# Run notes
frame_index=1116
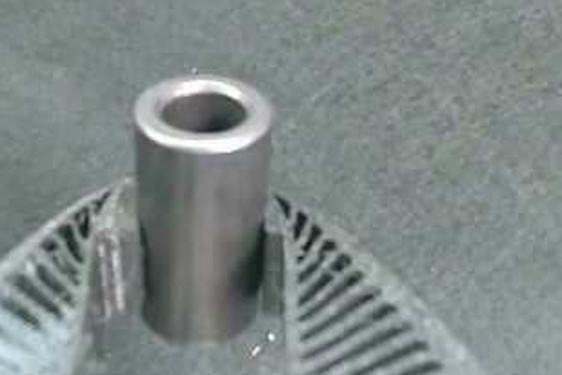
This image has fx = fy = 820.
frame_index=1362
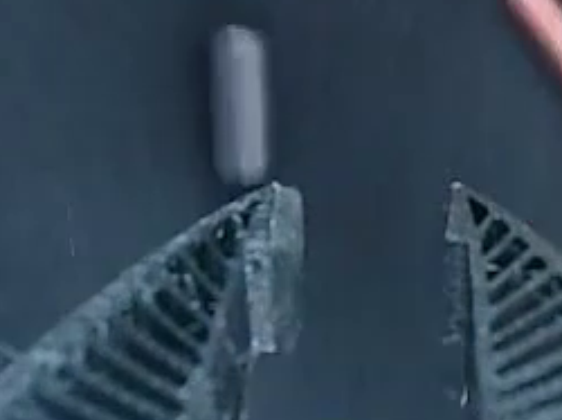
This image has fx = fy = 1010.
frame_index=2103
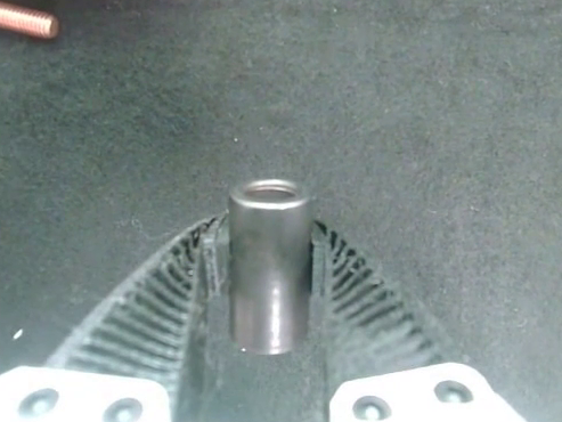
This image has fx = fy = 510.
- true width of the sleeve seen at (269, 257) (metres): 0.019
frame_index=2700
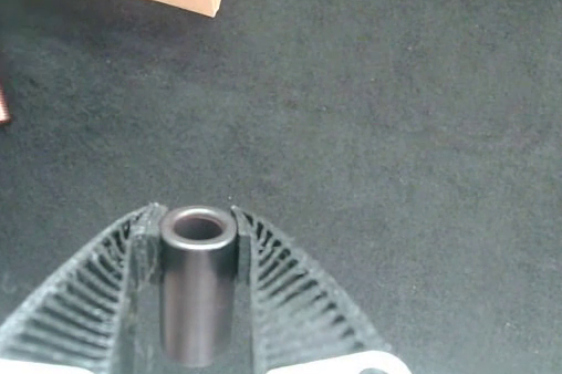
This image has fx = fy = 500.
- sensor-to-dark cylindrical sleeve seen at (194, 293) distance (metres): 0.121
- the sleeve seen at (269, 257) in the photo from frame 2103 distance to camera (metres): 0.116
